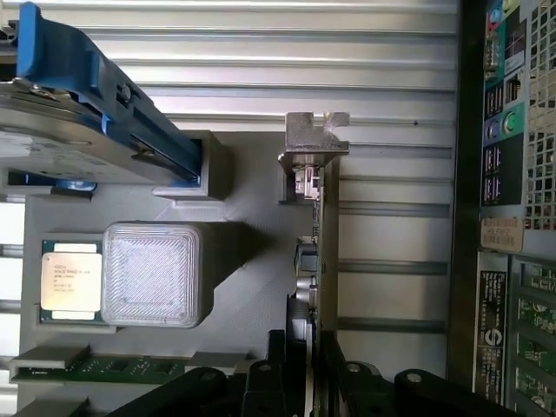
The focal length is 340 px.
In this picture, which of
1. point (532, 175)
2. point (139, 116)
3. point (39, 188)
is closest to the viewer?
point (139, 116)

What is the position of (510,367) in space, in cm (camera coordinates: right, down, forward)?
(13.3, 8.8, 19.2)

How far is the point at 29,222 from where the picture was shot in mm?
228

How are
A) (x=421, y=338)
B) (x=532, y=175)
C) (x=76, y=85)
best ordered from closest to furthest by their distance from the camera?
1. (x=76, y=85)
2. (x=532, y=175)
3. (x=421, y=338)

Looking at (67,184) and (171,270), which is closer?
(171,270)

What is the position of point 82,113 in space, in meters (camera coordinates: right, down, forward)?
(-0.053, -0.027, 0.093)

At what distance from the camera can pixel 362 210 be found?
226mm

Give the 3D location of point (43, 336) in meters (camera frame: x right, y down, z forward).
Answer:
(-0.154, 0.082, 0.224)

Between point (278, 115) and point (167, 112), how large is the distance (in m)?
0.077

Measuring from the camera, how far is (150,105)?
0.386 feet

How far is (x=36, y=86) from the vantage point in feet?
0.258

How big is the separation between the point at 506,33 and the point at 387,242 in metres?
0.134

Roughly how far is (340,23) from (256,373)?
8.81 inches

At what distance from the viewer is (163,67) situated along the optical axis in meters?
0.237

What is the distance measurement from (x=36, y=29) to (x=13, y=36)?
17 millimetres

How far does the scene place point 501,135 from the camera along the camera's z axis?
0.603 ft

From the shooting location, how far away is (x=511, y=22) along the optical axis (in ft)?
0.586

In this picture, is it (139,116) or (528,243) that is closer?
(139,116)

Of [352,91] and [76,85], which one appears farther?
[352,91]

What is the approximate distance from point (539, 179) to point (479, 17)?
0.114m

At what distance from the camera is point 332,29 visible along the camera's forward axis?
23.0cm

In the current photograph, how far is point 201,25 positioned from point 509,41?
0.620ft

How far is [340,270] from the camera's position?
226 millimetres
